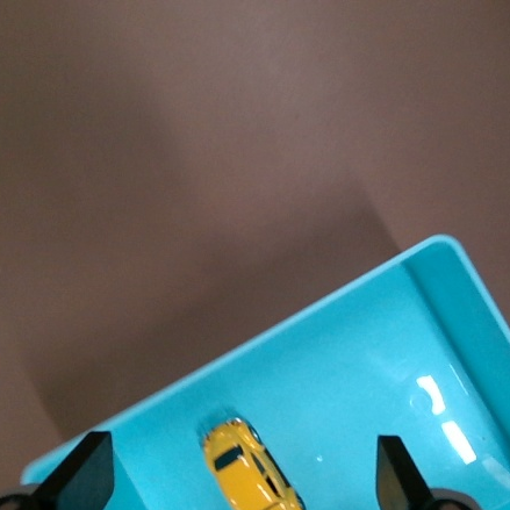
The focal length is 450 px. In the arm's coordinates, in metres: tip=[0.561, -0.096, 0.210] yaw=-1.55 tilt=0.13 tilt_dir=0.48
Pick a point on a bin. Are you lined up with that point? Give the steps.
Bin: at (481, 304)
Where the gripper would land: (277, 351)
Offset right in the picture ≈ 0.134 m
Offset up in the picture ≈ 0.042 m
Picture right, in the arm's axes = (cos(yaw), sin(yaw)) = (cos(-1.55), sin(-1.55)) = (0.021, -1.000)
Picture up, in the arm's axes = (-sin(yaw), cos(yaw)) = (1.000, 0.021)
Move = offset right × picture right + offset up × picture up = 0.134 × (0.021, -1.000) + 0.042 × (1.000, 0.021) = (0.045, -0.133) m
New position = tip + move = (0.561, -0.096) + (0.045, -0.133) = (0.606, -0.229) m
Distance to move = √(0.045² + (-0.133)²) = 0.140 m
Lined up (within 0.02 m)? 0.140 ≥ 0.02, so no
